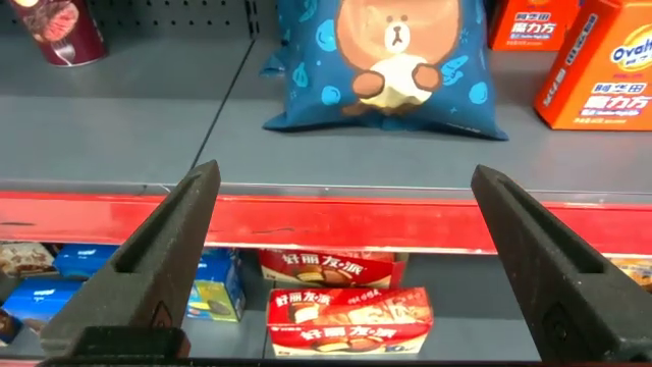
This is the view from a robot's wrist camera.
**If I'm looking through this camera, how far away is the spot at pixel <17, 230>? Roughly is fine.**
253 mm

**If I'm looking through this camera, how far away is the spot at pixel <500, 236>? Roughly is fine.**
104 mm

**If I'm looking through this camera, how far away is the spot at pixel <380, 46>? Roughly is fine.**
230 mm

